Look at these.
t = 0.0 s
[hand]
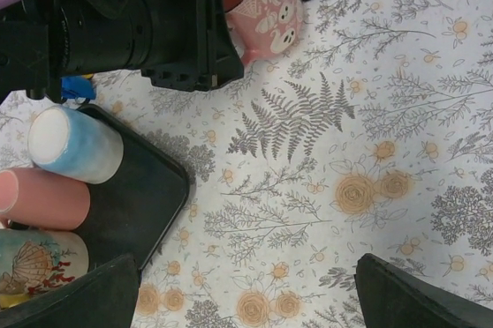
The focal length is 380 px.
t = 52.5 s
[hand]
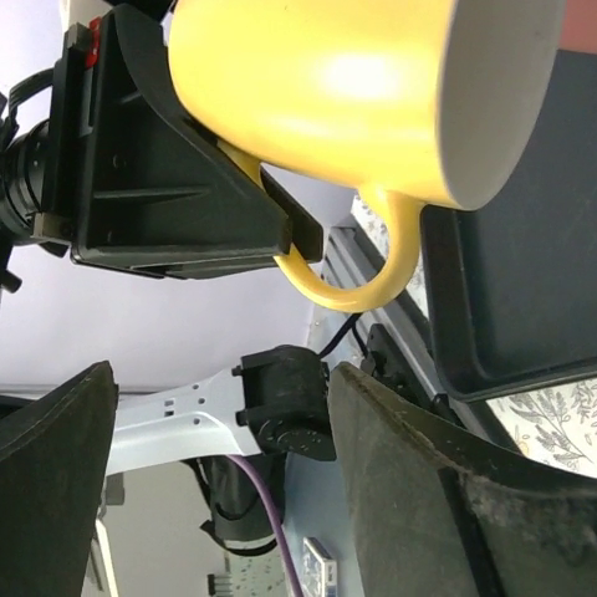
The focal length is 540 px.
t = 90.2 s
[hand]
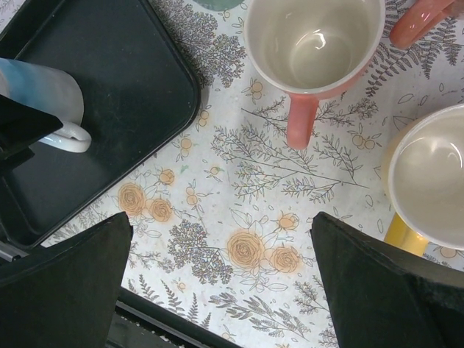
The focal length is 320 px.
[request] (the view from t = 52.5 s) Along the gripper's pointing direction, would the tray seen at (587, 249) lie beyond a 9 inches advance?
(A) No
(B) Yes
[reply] A
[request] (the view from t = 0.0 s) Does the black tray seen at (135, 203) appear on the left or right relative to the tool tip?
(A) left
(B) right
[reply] A
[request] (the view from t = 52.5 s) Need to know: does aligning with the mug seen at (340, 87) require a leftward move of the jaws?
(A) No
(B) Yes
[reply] A
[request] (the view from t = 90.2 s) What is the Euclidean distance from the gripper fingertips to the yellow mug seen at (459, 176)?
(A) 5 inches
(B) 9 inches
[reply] B
